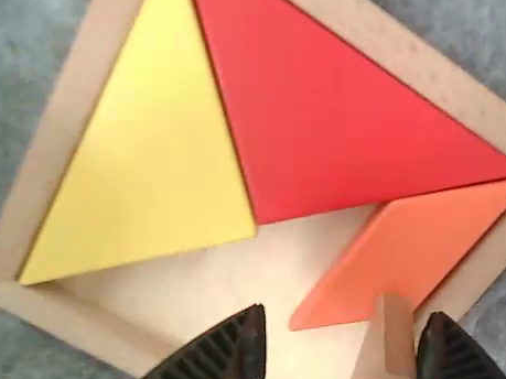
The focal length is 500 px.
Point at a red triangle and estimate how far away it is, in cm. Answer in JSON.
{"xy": [325, 101], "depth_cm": 11.9}
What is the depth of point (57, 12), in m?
0.123
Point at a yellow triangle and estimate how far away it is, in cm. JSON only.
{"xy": [150, 155], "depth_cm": 12.5}
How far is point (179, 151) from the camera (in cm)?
12.4
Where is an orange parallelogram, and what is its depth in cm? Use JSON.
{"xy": [415, 249], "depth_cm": 13.3}
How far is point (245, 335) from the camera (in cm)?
11.4
